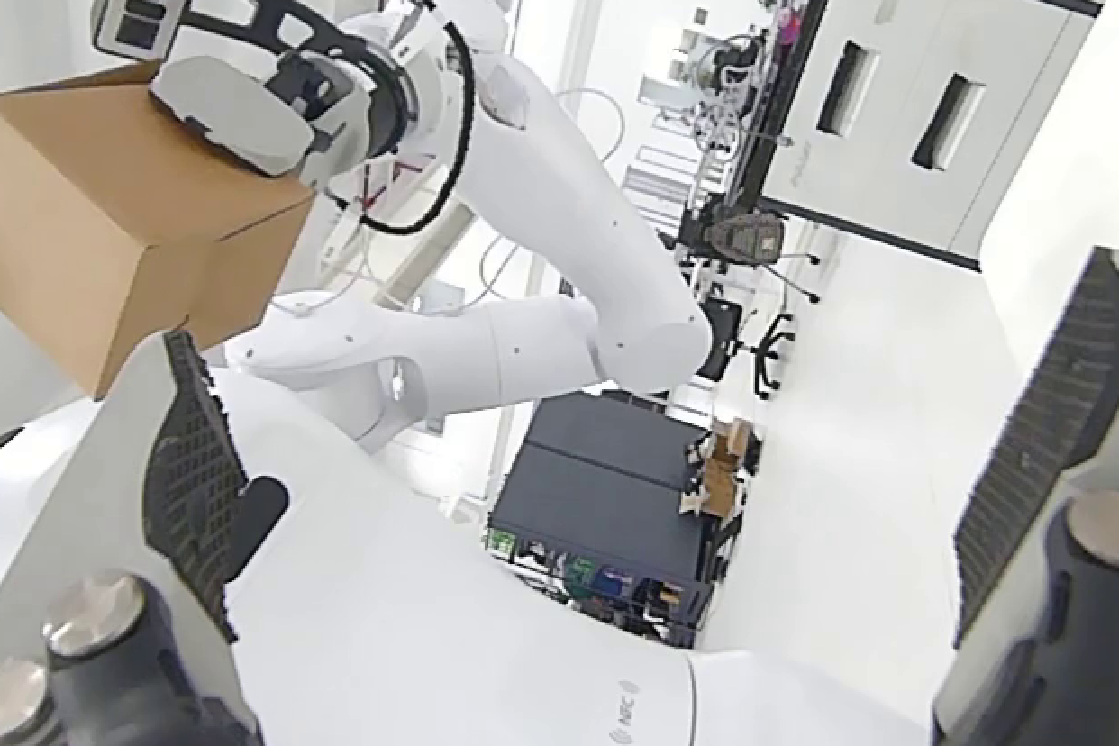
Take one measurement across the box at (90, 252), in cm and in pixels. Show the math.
Actual span ≈ 9.0 cm
Opposite edges: (26, 334), (186, 130)
Span in pixels = √((186 − 26)² + (334 − 130)²) = 259 px
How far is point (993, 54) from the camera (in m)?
1.068
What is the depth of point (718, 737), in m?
0.470
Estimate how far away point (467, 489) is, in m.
5.551
